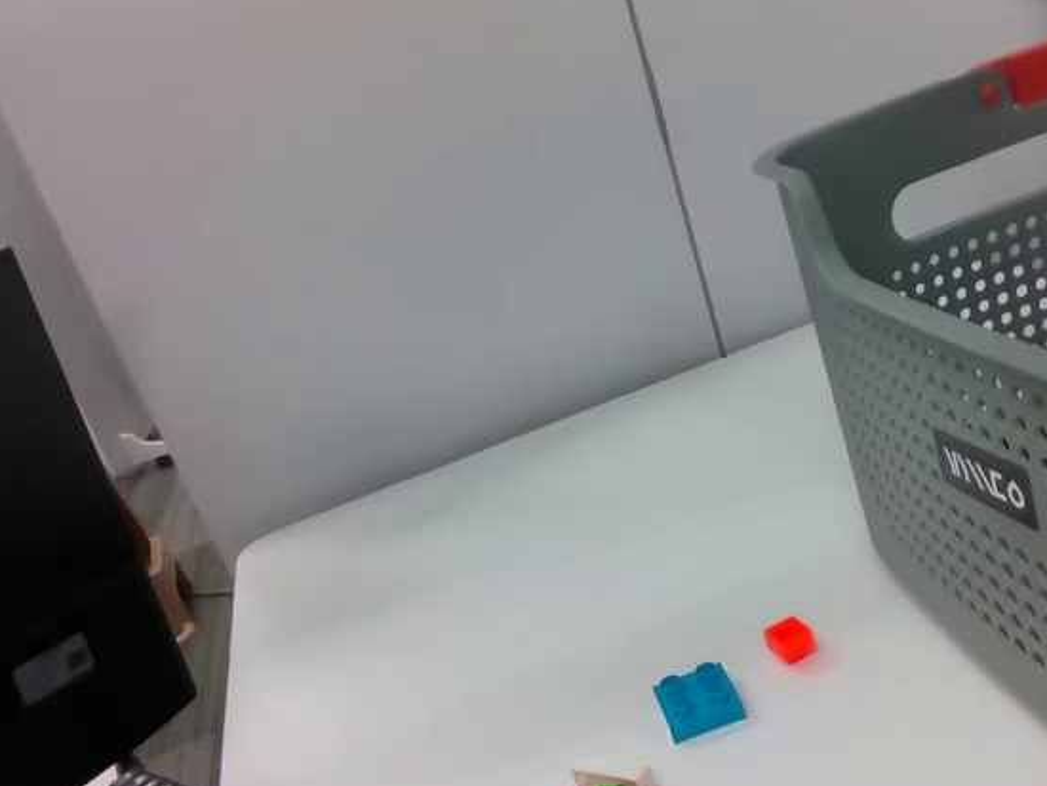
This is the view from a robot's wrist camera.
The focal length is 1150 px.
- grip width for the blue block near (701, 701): 3.2 cm
